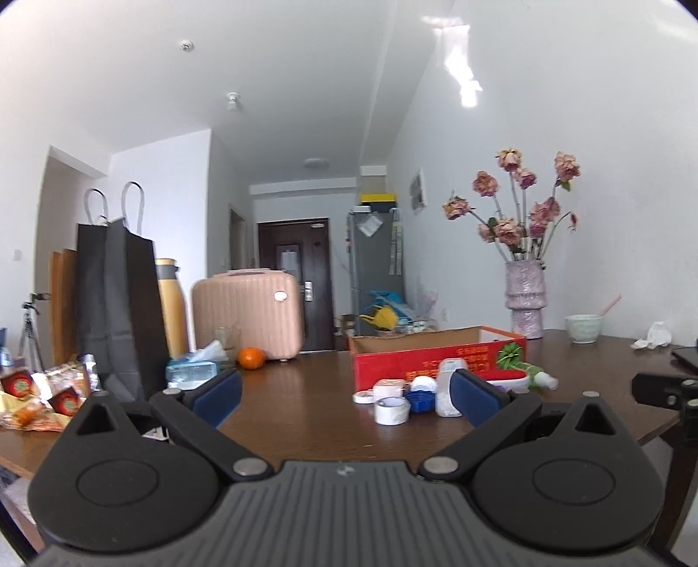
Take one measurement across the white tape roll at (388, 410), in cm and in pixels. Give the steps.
Actual size ≈ 4.6 cm
Opposite edges: (374, 411), (409, 411)
Apparent size = 409 - 374 = 35 px
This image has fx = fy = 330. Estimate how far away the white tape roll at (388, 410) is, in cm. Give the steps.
Distance from the camera = focal length * actual size / apparent size = 330 * 4.6 / 35 = 43.4 cm
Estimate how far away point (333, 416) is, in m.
0.440
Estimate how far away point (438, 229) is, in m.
2.298
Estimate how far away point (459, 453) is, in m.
0.064
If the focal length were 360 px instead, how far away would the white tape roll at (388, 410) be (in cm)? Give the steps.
Distance from the camera = focal length * actual size / apparent size = 360 * 4.6 / 35 = 47.3 cm
